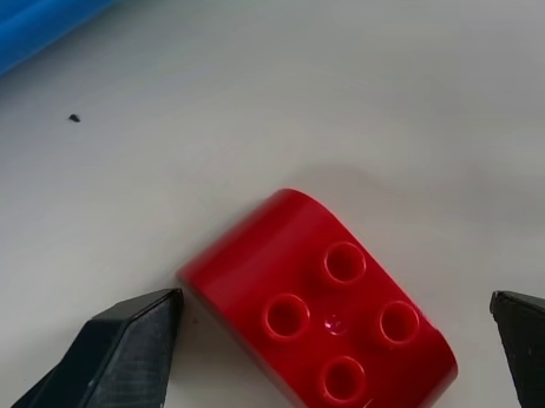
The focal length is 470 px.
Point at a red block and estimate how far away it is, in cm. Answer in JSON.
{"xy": [321, 328], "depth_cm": 9.2}
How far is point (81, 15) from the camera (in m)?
0.093
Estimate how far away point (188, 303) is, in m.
0.103
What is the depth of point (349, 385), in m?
0.091
